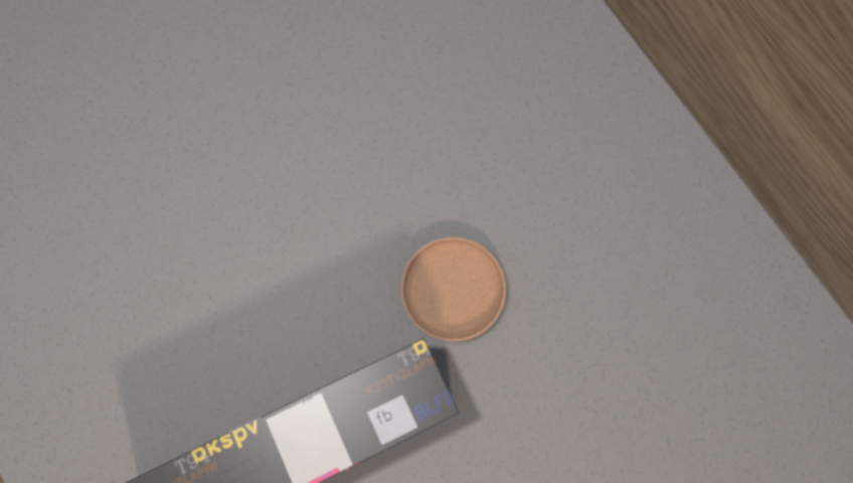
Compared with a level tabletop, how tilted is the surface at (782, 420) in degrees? About 0°
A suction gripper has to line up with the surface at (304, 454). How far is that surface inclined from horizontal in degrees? About 0°
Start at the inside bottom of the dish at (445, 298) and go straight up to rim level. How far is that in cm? About 1.1 cm
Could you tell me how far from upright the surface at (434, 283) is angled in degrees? About 90°
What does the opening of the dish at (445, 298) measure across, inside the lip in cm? About 8.0 cm
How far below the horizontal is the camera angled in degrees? About 77°
